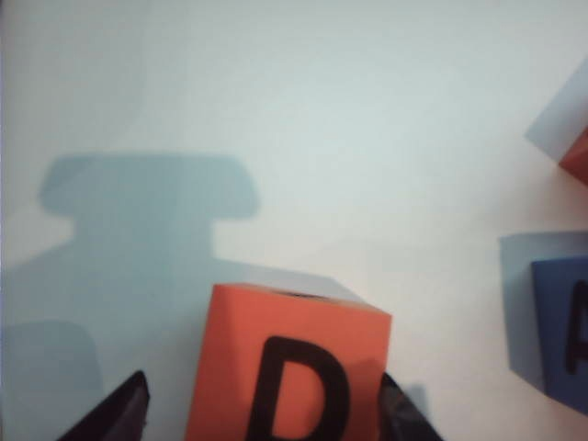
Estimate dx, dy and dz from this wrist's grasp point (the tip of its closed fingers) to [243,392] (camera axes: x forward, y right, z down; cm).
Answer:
(1.5, -0.6, 0.7)

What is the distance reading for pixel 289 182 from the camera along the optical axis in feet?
0.560

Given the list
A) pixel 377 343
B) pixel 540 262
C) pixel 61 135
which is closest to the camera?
pixel 377 343

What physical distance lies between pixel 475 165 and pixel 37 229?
18.0 cm

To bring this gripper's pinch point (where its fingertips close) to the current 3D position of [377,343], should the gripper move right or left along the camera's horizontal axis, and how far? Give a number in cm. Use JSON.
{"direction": "right", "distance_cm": 2.9}

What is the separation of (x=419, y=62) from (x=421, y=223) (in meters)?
0.069

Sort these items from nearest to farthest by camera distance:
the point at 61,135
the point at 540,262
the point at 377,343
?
the point at 377,343 < the point at 540,262 < the point at 61,135

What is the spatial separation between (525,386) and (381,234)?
0.251 feet

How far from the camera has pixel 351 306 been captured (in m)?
0.116

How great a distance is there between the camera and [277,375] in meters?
0.111

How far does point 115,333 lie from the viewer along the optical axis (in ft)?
0.539

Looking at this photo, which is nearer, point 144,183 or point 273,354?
point 273,354

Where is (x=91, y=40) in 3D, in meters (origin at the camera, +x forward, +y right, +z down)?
(0.183, -0.092, -0.079)

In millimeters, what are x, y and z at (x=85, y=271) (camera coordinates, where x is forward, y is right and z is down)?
(168, -87, 20)

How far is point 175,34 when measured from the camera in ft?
0.598

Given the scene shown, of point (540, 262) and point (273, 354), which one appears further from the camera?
point (540, 262)

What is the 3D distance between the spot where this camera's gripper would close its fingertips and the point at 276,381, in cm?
1.6

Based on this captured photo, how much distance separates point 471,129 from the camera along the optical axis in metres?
0.171

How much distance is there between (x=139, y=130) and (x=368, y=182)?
99 millimetres

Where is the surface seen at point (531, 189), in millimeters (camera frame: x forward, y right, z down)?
(167, 91, -13)

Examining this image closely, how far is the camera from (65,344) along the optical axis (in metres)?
0.165

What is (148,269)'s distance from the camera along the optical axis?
0.550ft

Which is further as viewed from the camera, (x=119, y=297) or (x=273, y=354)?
(x=119, y=297)

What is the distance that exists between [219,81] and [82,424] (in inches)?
5.53

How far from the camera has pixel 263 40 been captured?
0.180m

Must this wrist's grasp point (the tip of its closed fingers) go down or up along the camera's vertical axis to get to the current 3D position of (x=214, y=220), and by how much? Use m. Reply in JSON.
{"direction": "up", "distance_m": 0.039}

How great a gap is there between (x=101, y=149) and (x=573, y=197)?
19.3 centimetres
